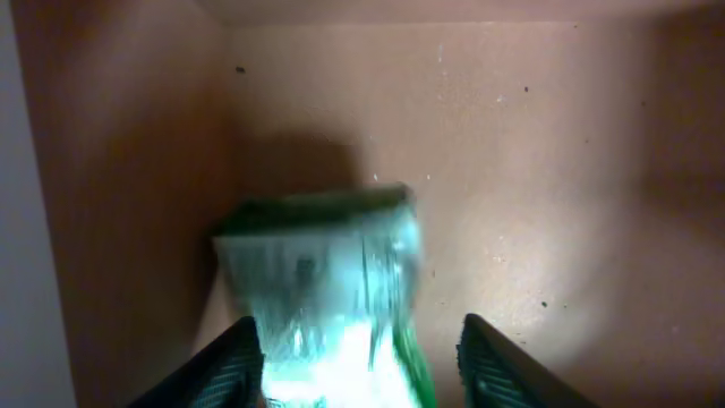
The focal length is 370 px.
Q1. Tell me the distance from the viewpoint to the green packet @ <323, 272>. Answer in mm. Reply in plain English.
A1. The green packet @ <323, 272> sits 101 mm from the camera.

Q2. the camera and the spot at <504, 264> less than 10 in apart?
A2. Yep

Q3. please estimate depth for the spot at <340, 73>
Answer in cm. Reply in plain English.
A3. The spot at <340, 73> is at a depth of 12.8 cm.

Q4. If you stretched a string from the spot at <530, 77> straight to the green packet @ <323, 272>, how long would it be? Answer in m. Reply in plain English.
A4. Measured point to point, the spot at <530, 77> and the green packet @ <323, 272> are 0.097 m apart.

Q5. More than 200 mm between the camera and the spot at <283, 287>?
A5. Nope

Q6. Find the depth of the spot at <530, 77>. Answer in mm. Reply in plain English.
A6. The distance from the camera to the spot at <530, 77> is 127 mm.

